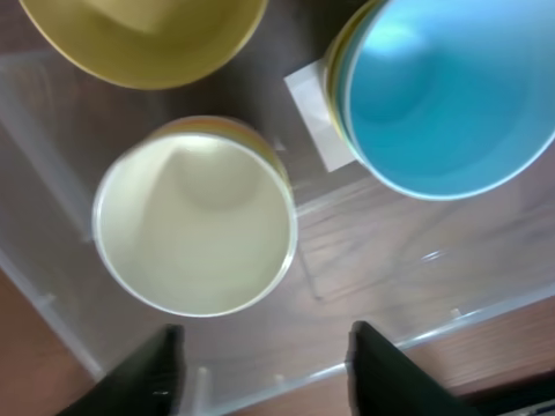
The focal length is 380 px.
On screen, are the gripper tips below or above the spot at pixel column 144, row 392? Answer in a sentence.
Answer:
In the shot, the gripper tips are above the spot at pixel column 144, row 392.
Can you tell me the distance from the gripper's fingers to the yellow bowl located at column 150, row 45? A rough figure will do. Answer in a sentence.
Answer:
It measures 7 in.
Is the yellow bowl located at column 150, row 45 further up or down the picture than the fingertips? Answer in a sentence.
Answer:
In the picture, the yellow bowl located at column 150, row 45 appears further up.
